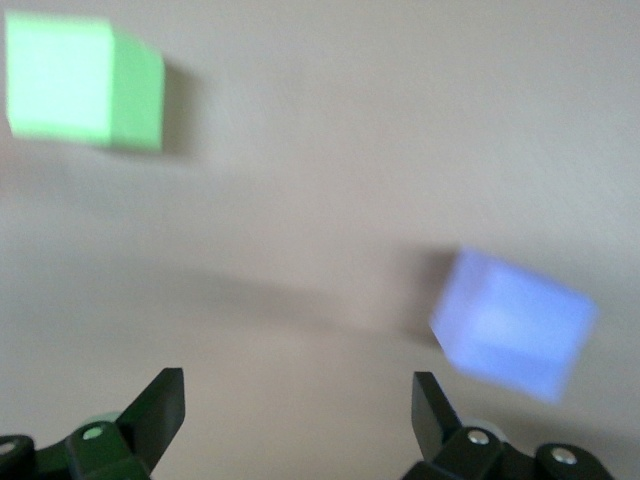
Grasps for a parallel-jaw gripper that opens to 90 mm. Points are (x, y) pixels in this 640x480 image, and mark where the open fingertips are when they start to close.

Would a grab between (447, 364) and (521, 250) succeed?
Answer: Yes

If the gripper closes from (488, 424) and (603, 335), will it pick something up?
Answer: No

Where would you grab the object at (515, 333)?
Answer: [[446, 362], [563, 271]]

